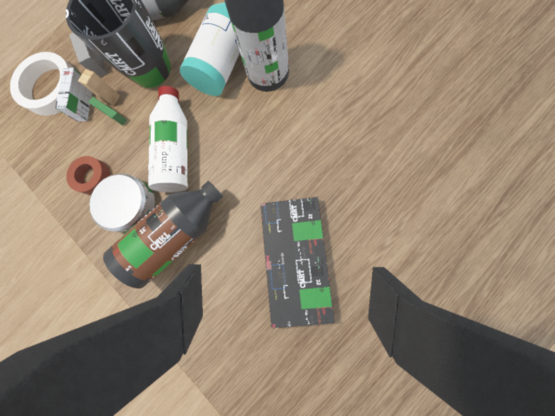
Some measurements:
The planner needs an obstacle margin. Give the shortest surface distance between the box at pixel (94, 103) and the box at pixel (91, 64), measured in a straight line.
5.4 cm
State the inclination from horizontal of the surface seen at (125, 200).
0 degrees
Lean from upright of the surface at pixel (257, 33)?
0 degrees
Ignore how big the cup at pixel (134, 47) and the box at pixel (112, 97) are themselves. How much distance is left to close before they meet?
2.3 cm
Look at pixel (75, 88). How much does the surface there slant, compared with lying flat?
90 degrees
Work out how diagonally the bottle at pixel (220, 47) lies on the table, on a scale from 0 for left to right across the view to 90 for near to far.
69 degrees
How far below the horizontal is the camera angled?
78 degrees
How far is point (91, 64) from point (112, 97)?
6.1 cm
